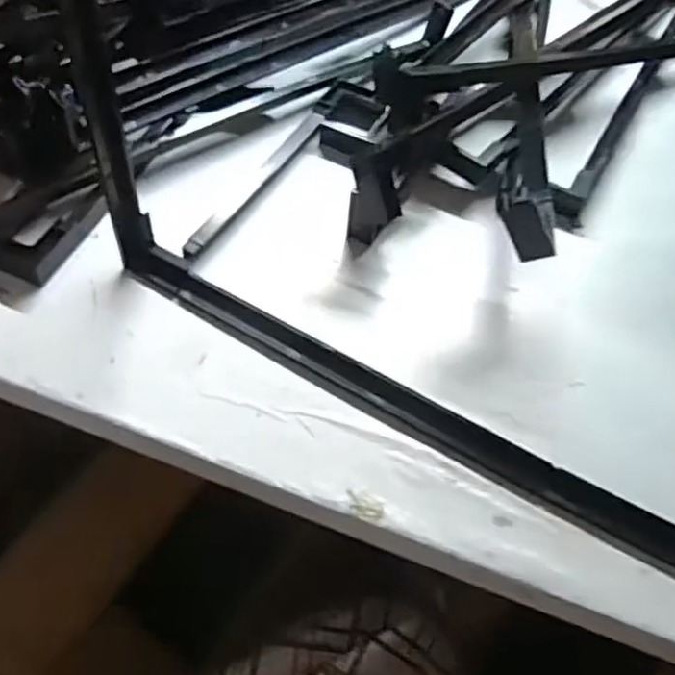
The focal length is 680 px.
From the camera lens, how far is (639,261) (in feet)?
2.538

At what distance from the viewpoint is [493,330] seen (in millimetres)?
578

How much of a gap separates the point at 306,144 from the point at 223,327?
222mm

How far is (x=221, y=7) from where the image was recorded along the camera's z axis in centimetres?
65.9

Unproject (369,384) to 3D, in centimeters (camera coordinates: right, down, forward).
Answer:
(2.1, 3.1, 50.6)

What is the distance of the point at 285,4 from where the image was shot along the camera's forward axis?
2.349 feet

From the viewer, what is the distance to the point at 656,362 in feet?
2.467

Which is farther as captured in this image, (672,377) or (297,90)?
(672,377)

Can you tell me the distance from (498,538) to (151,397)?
246mm

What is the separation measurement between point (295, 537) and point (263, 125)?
1.409 ft

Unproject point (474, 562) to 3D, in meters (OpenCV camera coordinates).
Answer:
(0.080, 0.134, 0.453)

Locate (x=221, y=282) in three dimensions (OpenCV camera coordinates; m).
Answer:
(-0.093, -0.045, 0.531)

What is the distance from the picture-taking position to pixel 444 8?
2.294ft

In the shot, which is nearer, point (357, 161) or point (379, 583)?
point (357, 161)

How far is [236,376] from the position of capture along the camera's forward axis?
0.504m

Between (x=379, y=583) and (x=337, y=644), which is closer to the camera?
(x=337, y=644)

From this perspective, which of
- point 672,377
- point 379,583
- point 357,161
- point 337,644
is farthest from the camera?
point 379,583

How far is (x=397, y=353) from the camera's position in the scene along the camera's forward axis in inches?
21.12

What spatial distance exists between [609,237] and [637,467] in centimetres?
24.4

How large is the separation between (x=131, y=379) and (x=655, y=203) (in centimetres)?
58.3

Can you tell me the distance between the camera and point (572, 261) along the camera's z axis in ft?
2.666

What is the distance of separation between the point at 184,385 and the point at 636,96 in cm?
54.9

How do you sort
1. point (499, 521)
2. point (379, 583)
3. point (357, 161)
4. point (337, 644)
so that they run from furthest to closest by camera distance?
1. point (379, 583)
2. point (337, 644)
3. point (357, 161)
4. point (499, 521)
